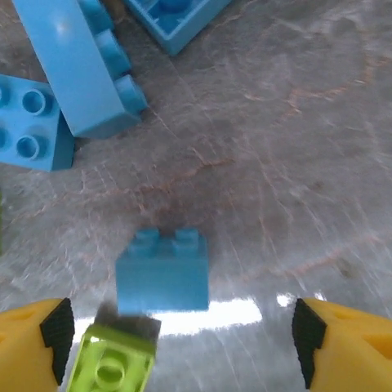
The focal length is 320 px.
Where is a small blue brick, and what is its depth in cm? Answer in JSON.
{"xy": [163, 272], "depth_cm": 10.8}
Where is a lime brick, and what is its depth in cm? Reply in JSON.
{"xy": [113, 363], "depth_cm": 13.5}
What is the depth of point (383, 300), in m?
0.14
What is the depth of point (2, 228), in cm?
14.2
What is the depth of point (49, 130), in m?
0.12
